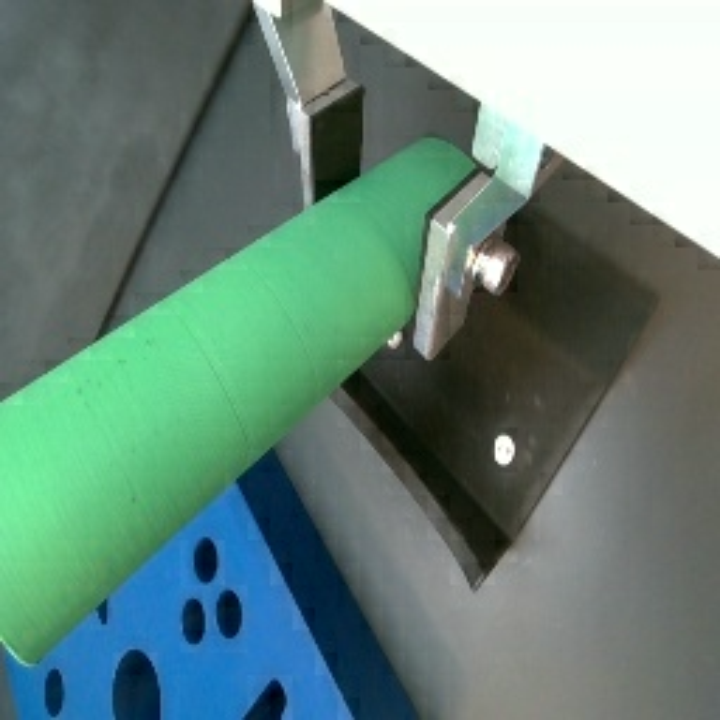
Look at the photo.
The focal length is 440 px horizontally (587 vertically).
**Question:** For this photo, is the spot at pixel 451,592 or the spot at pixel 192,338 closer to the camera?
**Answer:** the spot at pixel 192,338

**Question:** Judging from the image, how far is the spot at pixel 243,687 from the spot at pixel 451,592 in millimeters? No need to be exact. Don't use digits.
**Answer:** one hundred thirteen millimetres

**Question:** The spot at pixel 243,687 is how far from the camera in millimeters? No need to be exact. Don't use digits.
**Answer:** two hundred twenty-four millimetres

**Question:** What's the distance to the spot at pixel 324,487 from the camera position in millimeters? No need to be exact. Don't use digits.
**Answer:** two hundred seventy-one millimetres

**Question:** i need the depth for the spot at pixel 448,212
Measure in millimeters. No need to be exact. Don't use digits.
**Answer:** one hundred fifteen millimetres

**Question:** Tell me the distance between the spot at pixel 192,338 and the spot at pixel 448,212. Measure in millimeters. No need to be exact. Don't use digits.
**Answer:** sixty-nine millimetres

